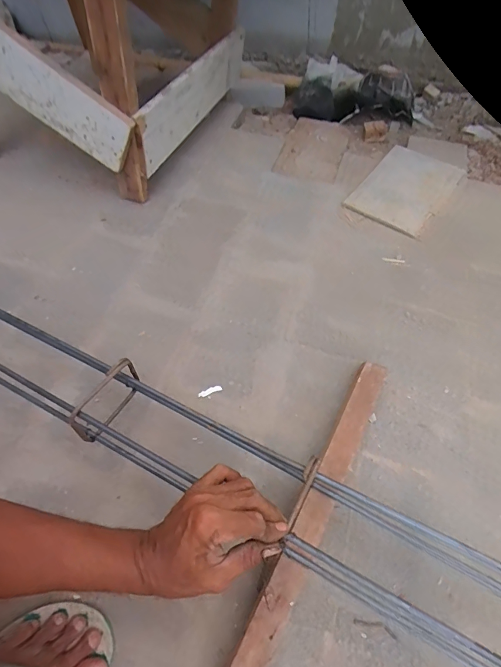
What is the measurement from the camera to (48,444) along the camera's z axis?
559mm

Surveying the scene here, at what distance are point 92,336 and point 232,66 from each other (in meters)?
0.816

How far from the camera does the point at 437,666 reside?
0.429 metres

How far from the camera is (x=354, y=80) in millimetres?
1398

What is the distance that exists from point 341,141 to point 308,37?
0.760m

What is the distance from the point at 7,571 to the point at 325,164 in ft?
3.167

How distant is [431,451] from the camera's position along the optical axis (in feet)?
1.855

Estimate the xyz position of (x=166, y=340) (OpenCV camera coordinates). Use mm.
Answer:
(-138, 11, 655)

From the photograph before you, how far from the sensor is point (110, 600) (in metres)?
0.456

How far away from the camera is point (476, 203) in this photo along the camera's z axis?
0.876m

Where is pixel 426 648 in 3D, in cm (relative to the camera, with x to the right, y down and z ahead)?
(19.5, 34.9, 43.9)

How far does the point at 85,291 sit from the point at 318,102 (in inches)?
44.40

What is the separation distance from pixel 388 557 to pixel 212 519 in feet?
0.905

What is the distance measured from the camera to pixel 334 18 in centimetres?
141.2

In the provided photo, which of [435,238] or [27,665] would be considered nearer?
[27,665]

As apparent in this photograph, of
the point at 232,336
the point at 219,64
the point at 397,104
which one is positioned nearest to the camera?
the point at 232,336

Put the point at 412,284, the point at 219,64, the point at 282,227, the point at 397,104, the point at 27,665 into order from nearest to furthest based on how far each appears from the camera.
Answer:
the point at 27,665 < the point at 412,284 < the point at 282,227 < the point at 219,64 < the point at 397,104

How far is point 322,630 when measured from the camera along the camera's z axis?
1.468 ft

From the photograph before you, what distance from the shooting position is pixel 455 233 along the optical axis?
816mm

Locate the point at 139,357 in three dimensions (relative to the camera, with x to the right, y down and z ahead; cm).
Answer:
(-17.8, 3.8, 63.5)

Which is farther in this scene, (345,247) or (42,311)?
(345,247)

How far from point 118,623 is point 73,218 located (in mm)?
759
